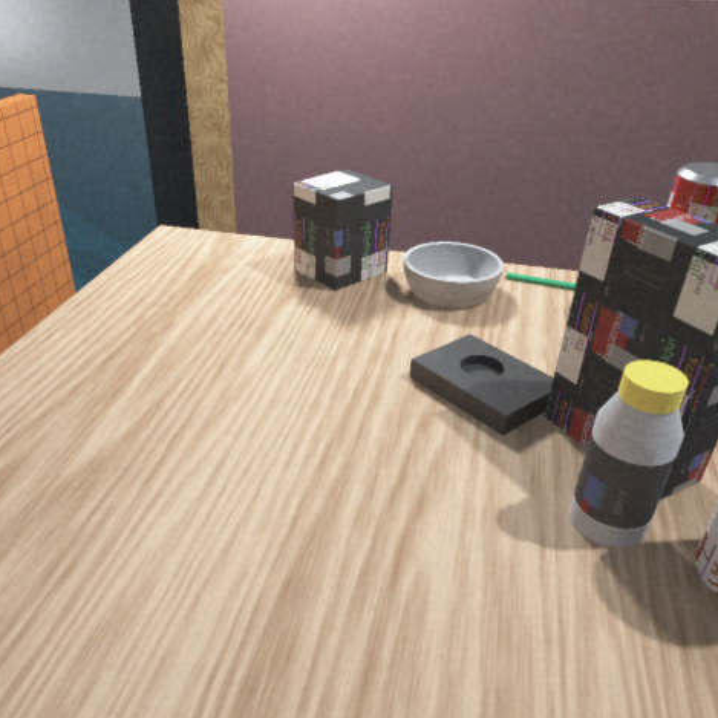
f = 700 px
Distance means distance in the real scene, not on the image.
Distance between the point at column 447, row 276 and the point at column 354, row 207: 12.0 centimeters
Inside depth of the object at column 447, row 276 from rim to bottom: 2.7 centimeters
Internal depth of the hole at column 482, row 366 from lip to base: 0.8 centimeters
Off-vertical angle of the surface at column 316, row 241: 0°
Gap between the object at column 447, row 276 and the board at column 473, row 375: 6.7 centimeters
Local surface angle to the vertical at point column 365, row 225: 0°
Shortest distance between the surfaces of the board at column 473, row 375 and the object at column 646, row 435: 7.0 centimeters
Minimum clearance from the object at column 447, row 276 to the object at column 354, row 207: 2.3 centimeters
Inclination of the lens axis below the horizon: 31°
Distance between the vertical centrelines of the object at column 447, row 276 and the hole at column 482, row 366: 16.2 centimeters
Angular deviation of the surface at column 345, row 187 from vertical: 90°
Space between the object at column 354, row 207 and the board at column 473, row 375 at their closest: 15.0 centimeters
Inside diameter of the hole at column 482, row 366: 3.3 centimeters
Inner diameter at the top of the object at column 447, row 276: 8.4 centimeters
